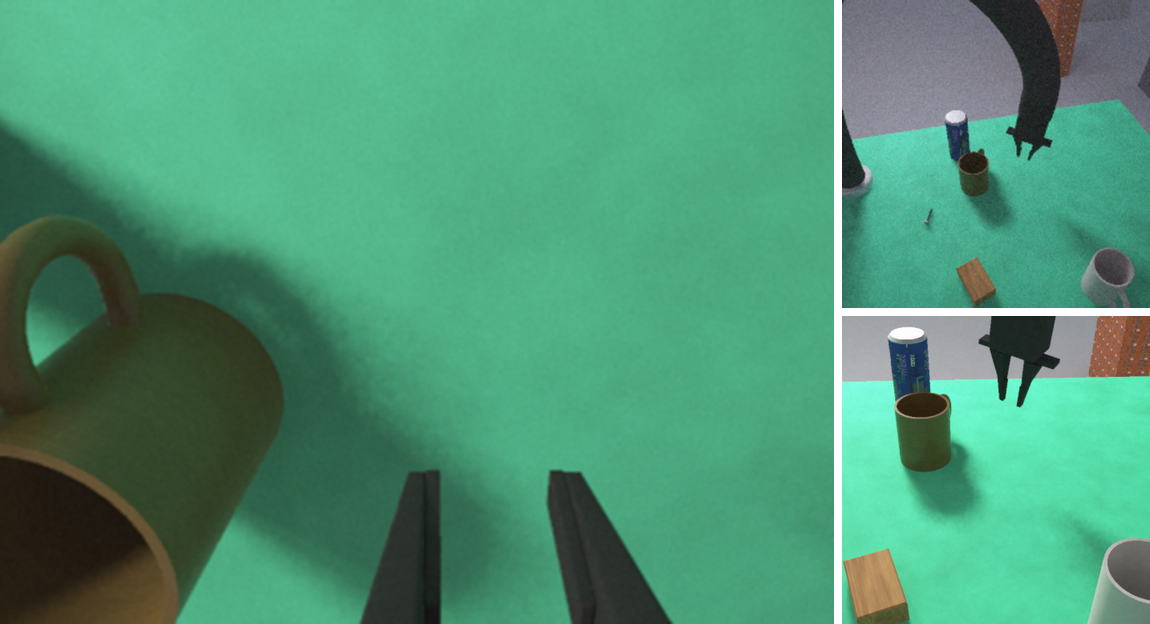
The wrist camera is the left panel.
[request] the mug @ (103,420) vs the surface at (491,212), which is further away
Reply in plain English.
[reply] That would be the surface at (491,212).
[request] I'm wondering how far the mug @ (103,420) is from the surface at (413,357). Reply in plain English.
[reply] The distance is about 9.1 centimeters.
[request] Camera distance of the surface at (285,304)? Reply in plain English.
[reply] 21.8 centimeters.
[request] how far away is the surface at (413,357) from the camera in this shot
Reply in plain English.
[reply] Maybe 22.0 centimeters.
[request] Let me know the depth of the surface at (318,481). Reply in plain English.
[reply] 24.5 centimeters.
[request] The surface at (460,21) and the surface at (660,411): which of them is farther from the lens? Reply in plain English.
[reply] I think the surface at (660,411).
